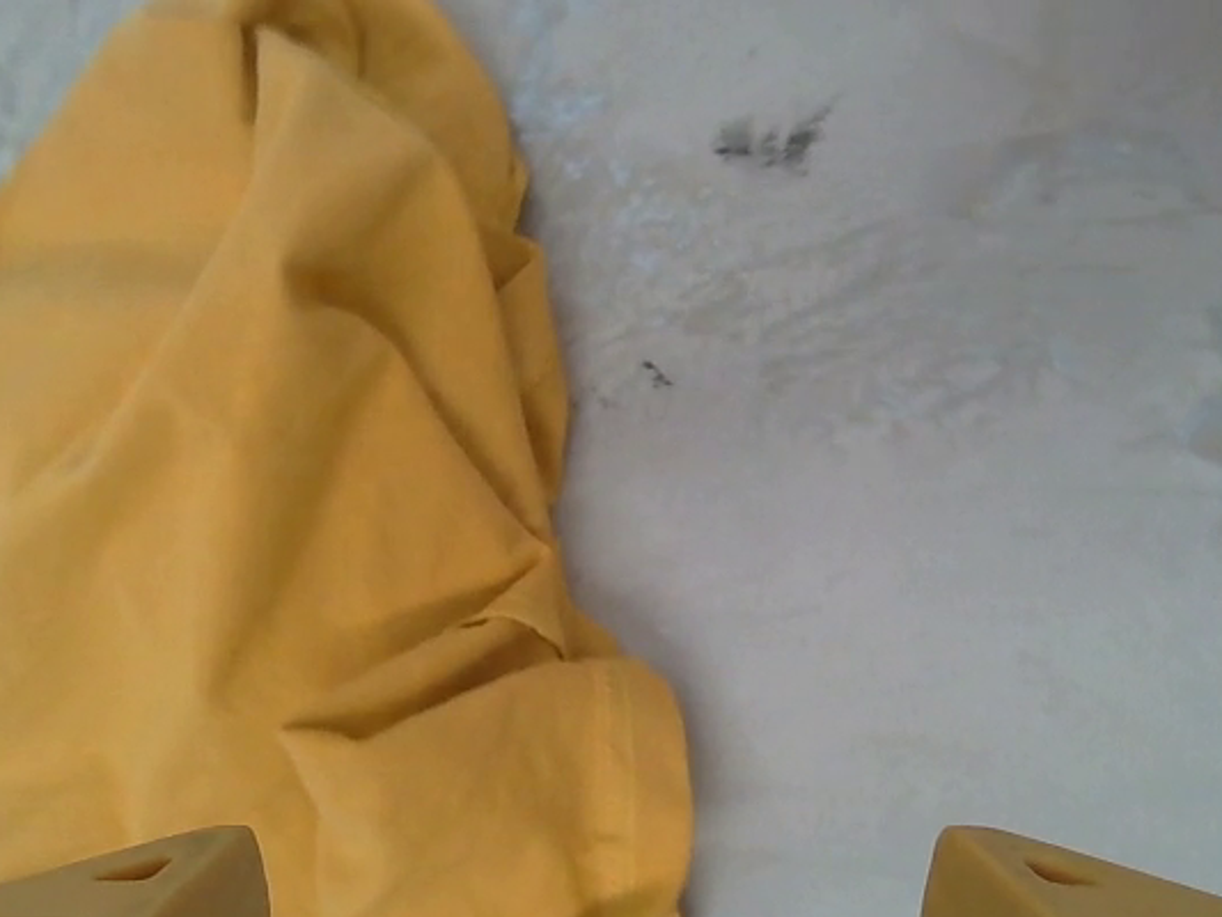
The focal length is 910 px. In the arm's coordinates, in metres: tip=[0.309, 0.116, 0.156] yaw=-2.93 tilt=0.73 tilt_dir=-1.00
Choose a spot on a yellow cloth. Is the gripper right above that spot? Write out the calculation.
Yellow cloth: at (214, 402)
Spot straight below the gripper: (769, 791)
Gap right in the picture ≈ -0.118 m
Gap up in the picture ≈ 0.091 m
Picture right, in the arm's axes = (cos(yaw), sin(yaw)) = (cos(-2.93), sin(-2.93)) = (-0.978, -0.210)
Picture up, in the arm's axes = (-sin(yaw), cos(yaw)) = (0.210, -0.978)
Move = gap right · picture right + gap up · picture up = -0.118 · (-0.978, -0.210) + 0.091 · (0.210, -0.978) = (0.135, -0.064) m
Target = tip + move = (0.309, 0.116) + (0.135, -0.064) = (0.444, 0.052) m
Distance to move = √(0.135² + (-0.064)²) = 0.149 m
Lined up (within 0.02 m)? 0.149 ≥ 0.02, so no
